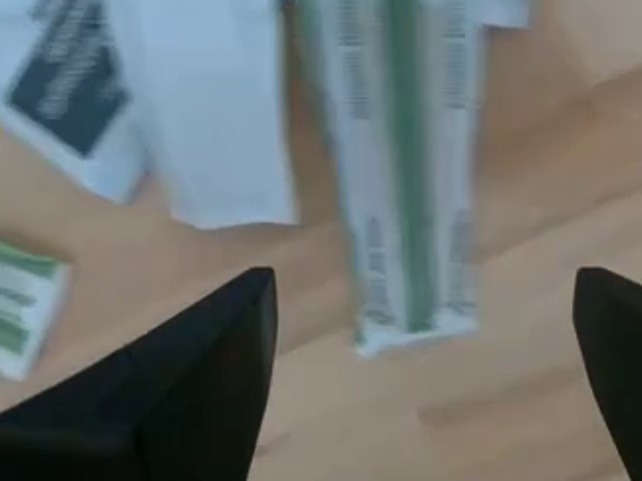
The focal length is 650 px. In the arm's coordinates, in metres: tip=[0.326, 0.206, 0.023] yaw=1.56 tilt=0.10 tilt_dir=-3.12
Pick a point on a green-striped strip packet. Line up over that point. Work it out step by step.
Green-striped strip packet: pixel (402, 165)
Going straight down, the gripper lands at: (422, 239)
Offset right in the image: about -0.005 m
Offset up in the image: about 0.017 m
Image right, in the arm's axes = (cos(yaw), sin(yaw)) = (cos(1.56), sin(1.56)) = (0.011, 1.000)
Image up, in the arm's axes = (-sin(yaw), cos(yaw)) = (-1.000, 0.011)
Move = offset right * image right + offset up * image up = -0.005 * (0.011, 1.000) + 0.017 * (-1.000, 0.011) = (-0.017, -0.005) m
New position = tip + move = (0.326, 0.206) + (-0.017, -0.005) = (0.309, 0.201) m
Length of the move = sqrt((-0.017)^2 + (-0.005)^2) = 0.018 m
Lined up before moving (within 0.02 m)? 0.018 < 0.02, so yes
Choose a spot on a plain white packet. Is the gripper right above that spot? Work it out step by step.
Plain white packet: pixel (189, 44)
Going straight down, the gripper lands at: (422, 239)
Offset right in the image: about -0.047 m
Offset up in the image: about 0.042 m
Image right, in the arm's axes = (cos(yaw), sin(yaw)) = (cos(1.56), sin(1.56)) = (0.011, 1.000)
Image up, in the arm's axes = (-sin(yaw), cos(yaw)) = (-1.000, 0.011)
Move = offset right * image right + offset up * image up = -0.047 * (0.011, 1.000) + 0.042 * (-1.000, 0.011) = (-0.043, -0.047) m
New position = tip + move = (0.326, 0.206) + (-0.043, -0.047) = (0.283, 0.159) m
Length of the move = sqrt((-0.043)^2 + (-0.047)^2) = 0.064 m
Lined up (within 0.02 m)? 0.064 >= 0.02, so no
